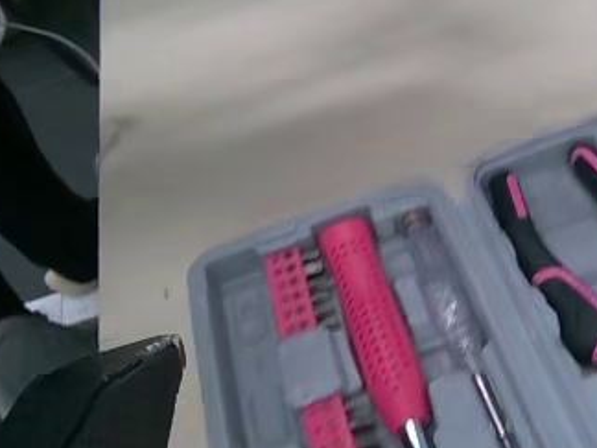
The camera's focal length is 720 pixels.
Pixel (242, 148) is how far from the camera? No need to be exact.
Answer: ~40 centimetres.
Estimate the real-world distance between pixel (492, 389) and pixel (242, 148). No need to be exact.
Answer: ~21 centimetres.
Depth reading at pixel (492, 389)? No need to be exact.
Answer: ~24 centimetres.
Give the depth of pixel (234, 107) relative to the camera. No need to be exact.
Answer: ~42 centimetres.
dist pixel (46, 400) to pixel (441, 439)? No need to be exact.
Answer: ~19 centimetres.
